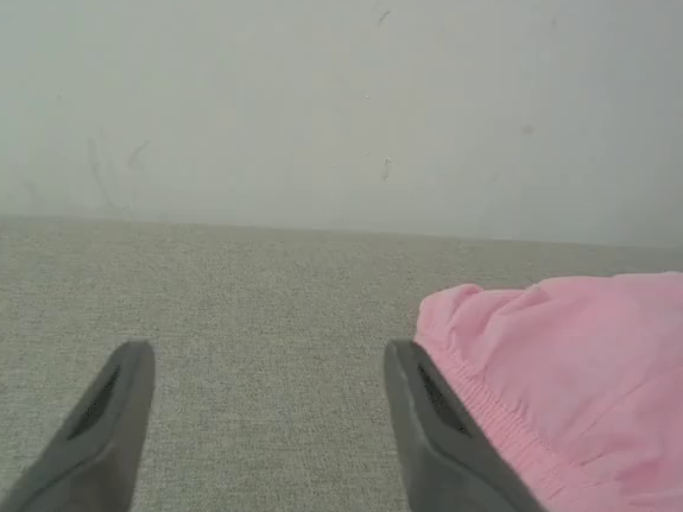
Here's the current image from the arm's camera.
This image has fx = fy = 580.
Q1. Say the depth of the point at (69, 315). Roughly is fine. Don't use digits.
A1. two hundred seventy-two millimetres

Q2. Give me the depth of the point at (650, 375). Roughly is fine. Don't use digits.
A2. two hundred twenty-four millimetres

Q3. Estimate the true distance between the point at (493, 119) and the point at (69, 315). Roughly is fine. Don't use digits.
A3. four hundred twenty-three millimetres

